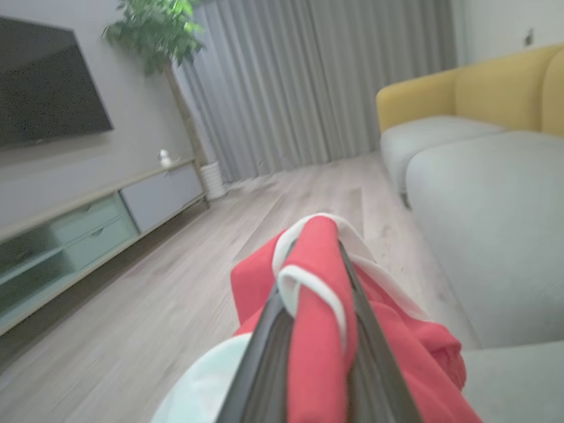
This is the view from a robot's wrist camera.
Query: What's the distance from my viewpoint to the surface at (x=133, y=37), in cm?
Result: 263.5 cm.
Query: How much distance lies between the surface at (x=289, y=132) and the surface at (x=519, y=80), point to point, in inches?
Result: 99.2 in.
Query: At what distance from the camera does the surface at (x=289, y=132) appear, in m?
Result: 3.562 m.
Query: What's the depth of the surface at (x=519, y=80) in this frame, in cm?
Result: 129.5 cm.
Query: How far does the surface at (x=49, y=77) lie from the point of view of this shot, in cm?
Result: 193.0 cm.
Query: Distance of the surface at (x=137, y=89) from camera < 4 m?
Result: Yes.
